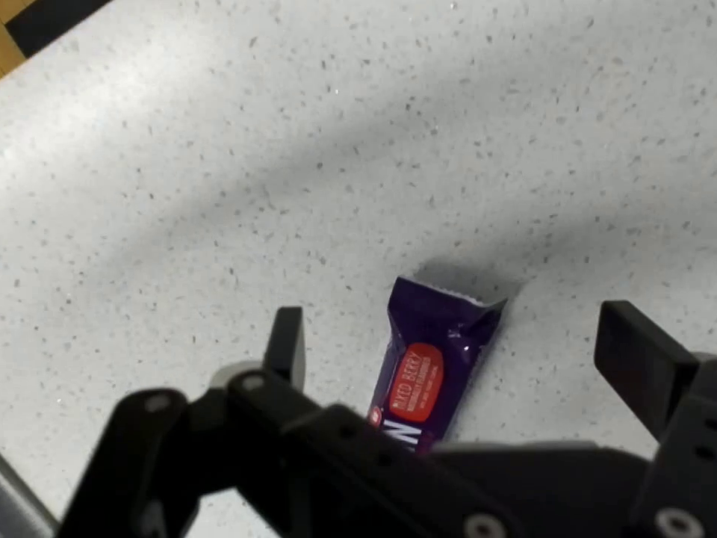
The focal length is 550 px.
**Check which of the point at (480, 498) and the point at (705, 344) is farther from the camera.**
The farther one is the point at (705, 344).

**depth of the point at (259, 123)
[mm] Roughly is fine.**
Depth: 221 millimetres.

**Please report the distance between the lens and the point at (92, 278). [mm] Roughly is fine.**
Its depth is about 247 millimetres.

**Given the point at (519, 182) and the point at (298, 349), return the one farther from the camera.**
The more distant is the point at (519, 182).

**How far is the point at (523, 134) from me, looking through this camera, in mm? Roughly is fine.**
217 millimetres from the camera.

